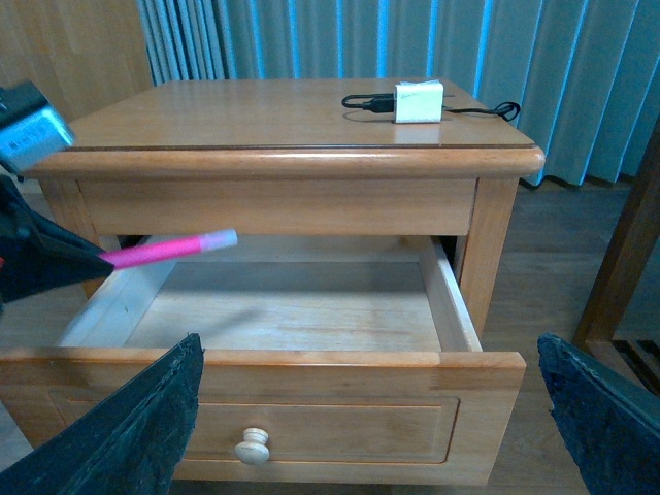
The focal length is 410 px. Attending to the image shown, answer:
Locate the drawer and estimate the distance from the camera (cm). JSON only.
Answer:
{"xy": [310, 308], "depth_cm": 47.4}

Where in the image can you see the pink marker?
[164,250]

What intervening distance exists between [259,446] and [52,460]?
25.1cm

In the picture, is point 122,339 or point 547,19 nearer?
point 122,339

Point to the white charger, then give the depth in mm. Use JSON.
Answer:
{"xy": [419, 100], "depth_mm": 416}

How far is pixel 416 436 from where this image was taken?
300 mm

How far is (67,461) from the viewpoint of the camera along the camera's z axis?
0.060m

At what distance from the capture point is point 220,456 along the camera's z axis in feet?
1.054

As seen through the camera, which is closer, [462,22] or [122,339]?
[122,339]

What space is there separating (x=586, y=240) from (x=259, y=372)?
1.204m

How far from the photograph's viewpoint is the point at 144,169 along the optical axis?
1.191ft

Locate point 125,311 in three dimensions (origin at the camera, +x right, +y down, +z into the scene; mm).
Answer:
(-216, 63, 429)

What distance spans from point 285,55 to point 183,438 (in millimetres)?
1411

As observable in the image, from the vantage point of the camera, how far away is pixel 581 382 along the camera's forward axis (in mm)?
84

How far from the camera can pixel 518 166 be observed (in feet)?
1.156

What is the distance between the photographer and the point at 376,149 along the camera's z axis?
35.6cm

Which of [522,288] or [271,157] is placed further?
[522,288]

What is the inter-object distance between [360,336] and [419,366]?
0.173m

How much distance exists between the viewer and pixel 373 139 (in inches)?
14.66

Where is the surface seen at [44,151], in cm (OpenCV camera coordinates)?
(-14.6, -5.2, 20.8)
